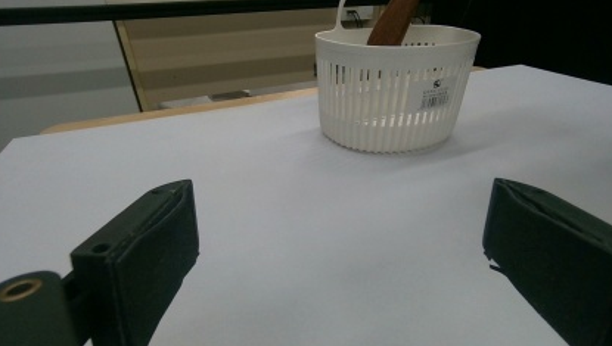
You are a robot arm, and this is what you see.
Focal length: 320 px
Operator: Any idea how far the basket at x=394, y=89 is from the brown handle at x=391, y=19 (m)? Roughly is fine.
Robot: About 0.09 m apart.
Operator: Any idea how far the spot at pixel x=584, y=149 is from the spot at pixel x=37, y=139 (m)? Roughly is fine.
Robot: About 0.59 m apart.
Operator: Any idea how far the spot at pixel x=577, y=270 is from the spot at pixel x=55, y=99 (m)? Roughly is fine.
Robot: About 1.54 m apart.
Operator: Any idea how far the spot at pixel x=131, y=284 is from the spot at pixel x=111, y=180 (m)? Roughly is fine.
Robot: About 0.26 m apart.
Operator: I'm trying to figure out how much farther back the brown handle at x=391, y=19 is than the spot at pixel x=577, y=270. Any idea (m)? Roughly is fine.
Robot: Depth difference is 0.25 m.
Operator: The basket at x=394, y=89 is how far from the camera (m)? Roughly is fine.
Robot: Approximately 0.28 m.
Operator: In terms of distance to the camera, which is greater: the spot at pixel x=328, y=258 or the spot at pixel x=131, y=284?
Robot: I'd go with the spot at pixel x=328, y=258.
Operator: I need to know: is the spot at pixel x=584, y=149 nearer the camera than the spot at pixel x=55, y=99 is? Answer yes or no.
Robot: Yes.
